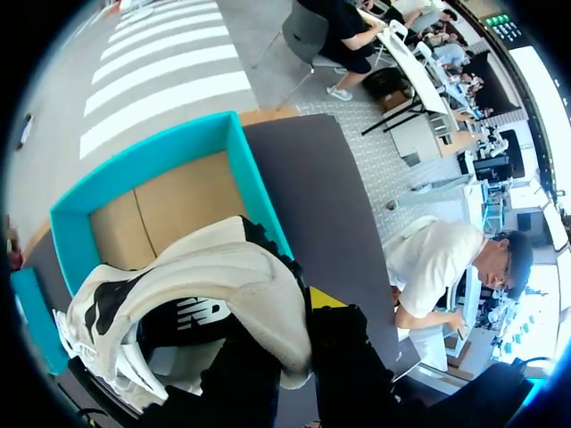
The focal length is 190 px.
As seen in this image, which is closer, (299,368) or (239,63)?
(299,368)

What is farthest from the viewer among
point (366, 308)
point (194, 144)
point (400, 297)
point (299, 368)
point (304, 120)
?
point (400, 297)

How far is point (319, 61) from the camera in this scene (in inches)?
33.65

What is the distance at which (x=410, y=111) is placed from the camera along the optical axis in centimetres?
113.7

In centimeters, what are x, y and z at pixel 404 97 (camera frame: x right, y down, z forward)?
(109.0, -124.8, 139.3)

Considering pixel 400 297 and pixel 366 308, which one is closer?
pixel 366 308

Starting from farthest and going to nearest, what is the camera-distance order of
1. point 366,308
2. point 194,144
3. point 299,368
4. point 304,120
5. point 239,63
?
point 239,63 → point 366,308 → point 304,120 → point 194,144 → point 299,368

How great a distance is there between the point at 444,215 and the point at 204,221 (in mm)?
3017

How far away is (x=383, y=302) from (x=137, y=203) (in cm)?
70.9

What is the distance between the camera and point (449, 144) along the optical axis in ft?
4.90

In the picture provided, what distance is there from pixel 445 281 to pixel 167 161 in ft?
2.66

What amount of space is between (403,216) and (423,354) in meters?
1.44

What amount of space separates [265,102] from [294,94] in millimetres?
277

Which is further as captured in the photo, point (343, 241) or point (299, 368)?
point (343, 241)

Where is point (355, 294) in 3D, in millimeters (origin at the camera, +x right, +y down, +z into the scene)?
(157, 205, 468)

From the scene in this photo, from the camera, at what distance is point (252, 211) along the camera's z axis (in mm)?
325

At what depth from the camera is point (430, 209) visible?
199.2 centimetres

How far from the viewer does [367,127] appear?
159.4cm

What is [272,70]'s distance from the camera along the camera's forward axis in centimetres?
122.9

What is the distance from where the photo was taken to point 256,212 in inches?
11.73

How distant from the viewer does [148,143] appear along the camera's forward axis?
0.17 metres

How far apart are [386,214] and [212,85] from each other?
183.8 centimetres

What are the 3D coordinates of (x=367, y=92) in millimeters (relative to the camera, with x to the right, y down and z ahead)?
(782, -1440, 1666)
